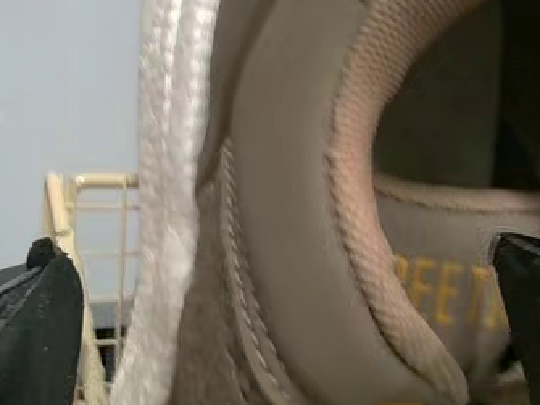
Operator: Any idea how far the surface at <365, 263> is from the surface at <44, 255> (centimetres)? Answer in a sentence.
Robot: Measured point to point, the surface at <365, 263> and the surface at <44, 255> are 5 cm apart.
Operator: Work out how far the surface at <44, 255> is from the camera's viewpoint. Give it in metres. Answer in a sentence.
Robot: From the viewpoint of this photo, the surface at <44, 255> is 0.09 m away.
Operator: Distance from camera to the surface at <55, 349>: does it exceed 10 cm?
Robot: No
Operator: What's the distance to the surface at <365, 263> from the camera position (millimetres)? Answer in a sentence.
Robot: Along the camera's viewing axis, the surface at <365, 263> is 80 mm out.
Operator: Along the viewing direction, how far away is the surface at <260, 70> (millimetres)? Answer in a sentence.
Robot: In camera coordinates, the surface at <260, 70> has a depth of 89 mm.
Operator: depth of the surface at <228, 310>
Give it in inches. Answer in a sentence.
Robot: Along the camera's viewing axis, the surface at <228, 310> is 4 in out.
